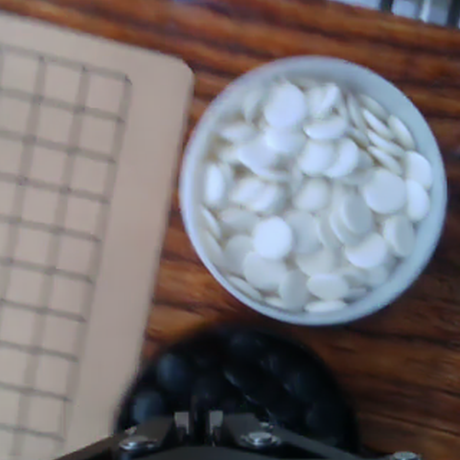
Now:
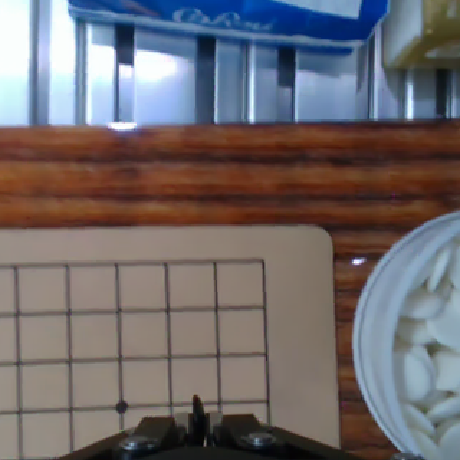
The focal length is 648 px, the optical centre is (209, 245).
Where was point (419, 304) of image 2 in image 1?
[232, 126]
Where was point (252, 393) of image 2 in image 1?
[93, 189]
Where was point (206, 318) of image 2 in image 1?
[66, 118]
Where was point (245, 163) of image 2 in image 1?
out of view
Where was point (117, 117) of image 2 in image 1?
out of view
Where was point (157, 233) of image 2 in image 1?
[42, 31]
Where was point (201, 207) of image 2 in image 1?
[86, 19]
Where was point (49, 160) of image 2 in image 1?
out of view
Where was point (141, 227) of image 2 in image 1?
[29, 23]
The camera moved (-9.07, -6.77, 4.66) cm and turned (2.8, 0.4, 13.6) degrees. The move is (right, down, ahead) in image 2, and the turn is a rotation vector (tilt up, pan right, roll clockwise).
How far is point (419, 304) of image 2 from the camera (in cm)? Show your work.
In image 1: (232, 126)
Lens distortion: small
With the camera's turn undone = (232, 126) rotated by (-2.8, -0.4, -13.6) degrees = (203, 157)
Disparity in x = 203 - 419 = -216 px
Pixels from centre = 203 - 209 = -6 px
Depth = (focal length * move right - pixels from centre * move ahead) / disparity = (648 * (-9.07) - (-6) * 4.66) / (-216) = (-5877.36 - (-27.96)) / (-216) = -5849.4 / (-216) = 27.1 cm
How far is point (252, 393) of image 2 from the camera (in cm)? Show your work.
In image 1: (93, 189)
Lens distortion: small
With the camera's turn undone = (93, 189) rotated by (-2.8, -0.4, -13.6) degrees = (82, 250)
Disparity in x = 82 - 252 = -170 px
Pixels from centre = 82 - 209 = -127 px
Depth = (focal length * move right - pixels from centre * move ahead) / disparity = (648 * (-9.07) - (-127) * 4.66) / (-170) = (-5877.36 - (-591.82)) / (-170) = -5285.54 / (-170) = 31.1 cm
